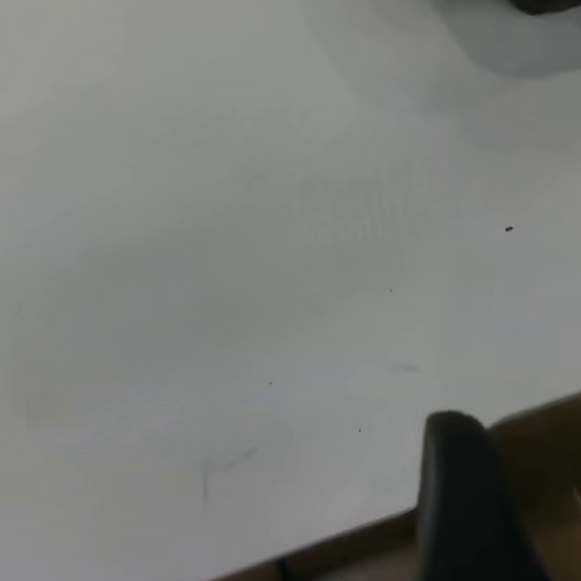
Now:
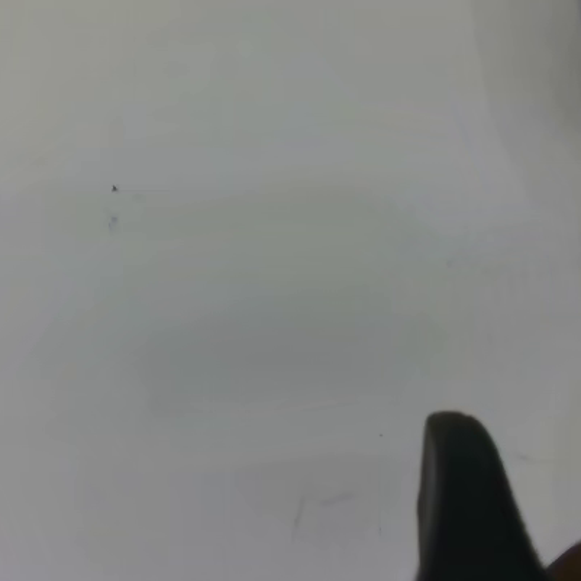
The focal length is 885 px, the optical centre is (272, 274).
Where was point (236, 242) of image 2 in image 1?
[78, 218]
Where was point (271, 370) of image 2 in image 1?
[145, 343]
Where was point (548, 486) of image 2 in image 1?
[440, 389]
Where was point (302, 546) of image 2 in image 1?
[216, 513]
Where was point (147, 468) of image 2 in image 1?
[40, 478]
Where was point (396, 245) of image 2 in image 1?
[243, 183]
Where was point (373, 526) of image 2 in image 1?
[281, 474]
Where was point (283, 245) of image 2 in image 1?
[127, 210]
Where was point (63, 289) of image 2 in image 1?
out of view
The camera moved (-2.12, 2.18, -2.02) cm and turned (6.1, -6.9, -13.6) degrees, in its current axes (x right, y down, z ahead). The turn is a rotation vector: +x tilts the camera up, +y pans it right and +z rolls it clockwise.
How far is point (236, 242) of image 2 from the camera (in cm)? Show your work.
Match in image 1: (78, 218)
Lens distortion: small
With the camera's turn undone = (78, 218) rotated by (-6.1, 6.9, 13.6) degrees = (194, 281)
Parallax in x = 194 - 236 = -42 px
Pixels from centre = 194 - 272 = -78 px
Depth = (focal length * move right - pixels from centre * move ahead) / parallax = (885 * (-2.12) - (-78) * (-2.02)) / (-42) = (-1876.2 - 157.56) / (-42) = -2033.76 / (-42) = 48.4 cm
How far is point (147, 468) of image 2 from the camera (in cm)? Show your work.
Match in image 1: (40, 478)
Lens distortion: small
With the camera's turn undone = (40, 478) rotated by (-6.1, 6.9, 13.6) degrees = (93, 524)
Parallax in y = 524 - 468 = 56 px
Pixels from centre = 524 - 274 = 250 px
Depth = (focal length * move down - pixels from centre * move ahead) / parallax = (885 * 2.18 - 250 * (-2.02)) / 56 = (1929.3 - (-505)) / 56 = 2434.3 / 56 = 43.5 cm
